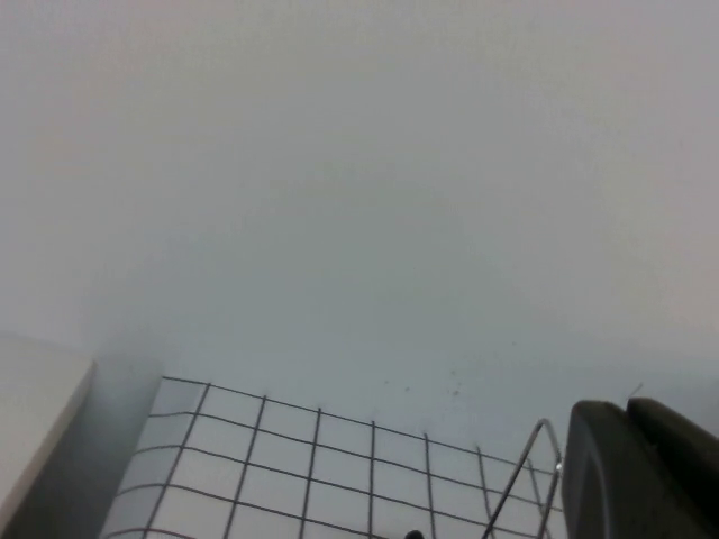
Which is nearer in depth, the spot at pixel (600, 413) or the spot at pixel (466, 154)? Reply in plain English. -> The closer one is the spot at pixel (600, 413).
Any idea how far the pale wall located at (360, 170) is from the spot at pixel (300, 440)? No need to be exact. Reply in plain English. -> That's roughly 0.24 m.
Quick one: depth of the pale wall located at (360, 170)? No need to be exact. Reply in plain English. -> I'd estimate 0.52 m.
